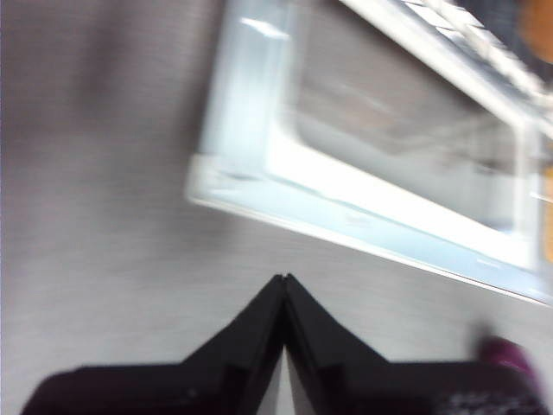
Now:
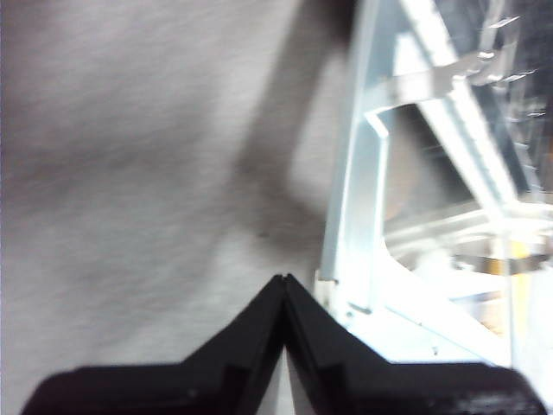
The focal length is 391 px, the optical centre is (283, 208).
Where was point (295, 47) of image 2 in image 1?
out of view
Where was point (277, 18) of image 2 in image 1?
out of view
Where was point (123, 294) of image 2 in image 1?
[151, 201]
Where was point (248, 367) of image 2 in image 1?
on the gripper
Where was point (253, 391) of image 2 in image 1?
on the gripper
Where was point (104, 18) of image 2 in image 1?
out of view
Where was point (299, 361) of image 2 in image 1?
on the gripper
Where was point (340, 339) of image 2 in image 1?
on the gripper
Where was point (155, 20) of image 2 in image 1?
out of view
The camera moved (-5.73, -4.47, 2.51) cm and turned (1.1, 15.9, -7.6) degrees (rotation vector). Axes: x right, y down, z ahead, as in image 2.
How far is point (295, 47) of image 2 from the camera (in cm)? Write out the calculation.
Same point in image 1: out of view, so can't triangulate
Depth by eye ≈ 21.5 cm
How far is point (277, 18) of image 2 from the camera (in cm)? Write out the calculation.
Same point in image 1: out of view, so can't triangulate
Depth by eye ≈ 20.5 cm
